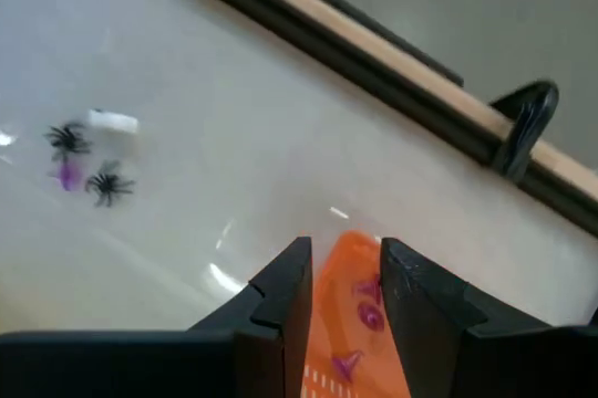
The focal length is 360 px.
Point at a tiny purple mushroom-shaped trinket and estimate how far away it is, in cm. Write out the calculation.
Position in the image: (368, 311)
Edge pixels: (359, 304), (383, 328)
Size in the image = sqrt((383 - 359)^2 + (328 - 304)^2) = 34 px
Physical size: about 2.6 cm
Depth = focal length * physical size / size in the image = 360 * 2.6 / 34 = 27.5 cm
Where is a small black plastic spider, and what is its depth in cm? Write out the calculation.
Position in the image: (68, 142)
Edge pixels: (63, 125), (72, 152)
Size in the image = sqrt((72 - 63)^2 + (152 - 125)^2) = 28 px
Physical size: about 2.2 cm
Depth = focal length * physical size / size in the image = 360 * 2.2 / 28 = 28.3 cm
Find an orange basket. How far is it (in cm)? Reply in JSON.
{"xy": [352, 365], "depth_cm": 26.5}
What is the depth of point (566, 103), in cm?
114.0
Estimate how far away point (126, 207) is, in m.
0.265
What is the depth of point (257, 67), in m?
0.274
